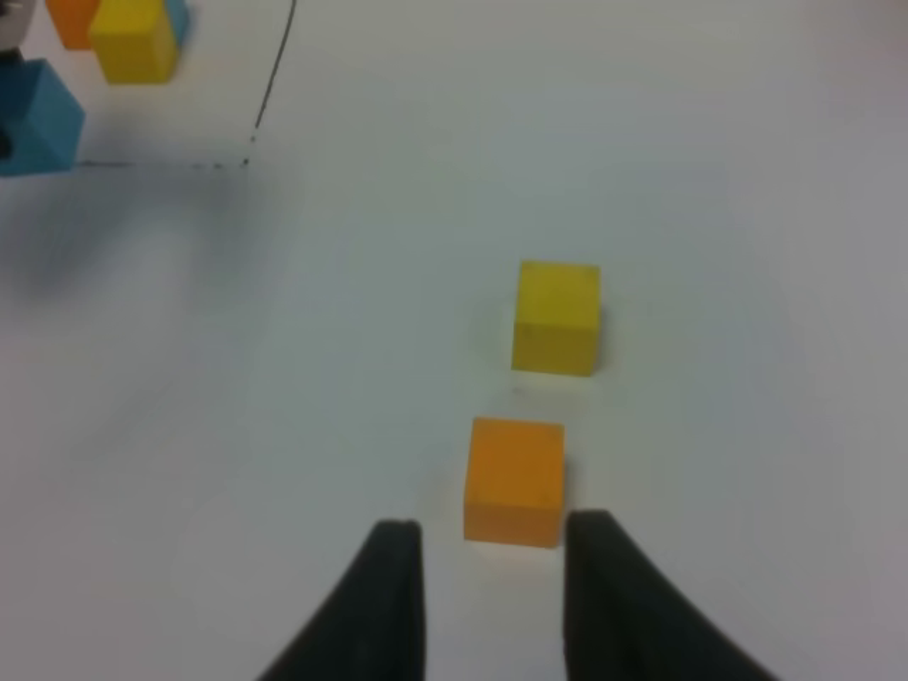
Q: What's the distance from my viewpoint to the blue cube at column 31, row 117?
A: 38.3 cm.
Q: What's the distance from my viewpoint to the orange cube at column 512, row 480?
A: 36.3 cm.
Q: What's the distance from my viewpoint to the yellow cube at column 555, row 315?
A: 41.4 cm.
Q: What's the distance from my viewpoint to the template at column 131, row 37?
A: 56.7 cm.
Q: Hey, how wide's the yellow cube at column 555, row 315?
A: 4.0 cm.
